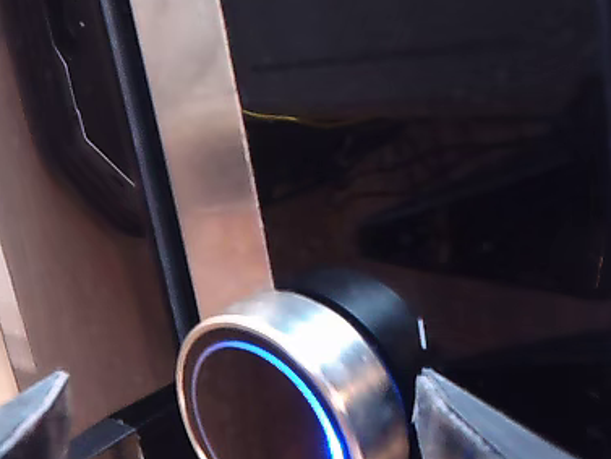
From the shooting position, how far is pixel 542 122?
10.7 cm

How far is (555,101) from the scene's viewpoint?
105 mm

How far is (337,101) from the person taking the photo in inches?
4.97

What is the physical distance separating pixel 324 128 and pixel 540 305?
1.79 inches

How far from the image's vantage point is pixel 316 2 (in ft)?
0.40

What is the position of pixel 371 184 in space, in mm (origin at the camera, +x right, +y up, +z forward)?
(11, 8, 128)

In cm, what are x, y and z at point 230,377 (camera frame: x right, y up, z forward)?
(-1.5, -2.9, 14.3)

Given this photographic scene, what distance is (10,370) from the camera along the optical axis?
17.6 cm

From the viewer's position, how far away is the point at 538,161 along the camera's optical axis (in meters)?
0.11

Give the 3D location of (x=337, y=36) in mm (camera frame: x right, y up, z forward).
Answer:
(5, 32, 122)

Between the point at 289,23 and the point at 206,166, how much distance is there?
0.04 m

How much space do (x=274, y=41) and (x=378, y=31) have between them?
0.02 metres

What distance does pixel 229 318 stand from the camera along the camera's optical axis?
139 millimetres

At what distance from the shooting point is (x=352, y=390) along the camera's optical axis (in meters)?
0.13

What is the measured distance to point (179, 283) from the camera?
0.562 feet

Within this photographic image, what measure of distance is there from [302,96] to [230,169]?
0.02 metres

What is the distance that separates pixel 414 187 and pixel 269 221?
33mm
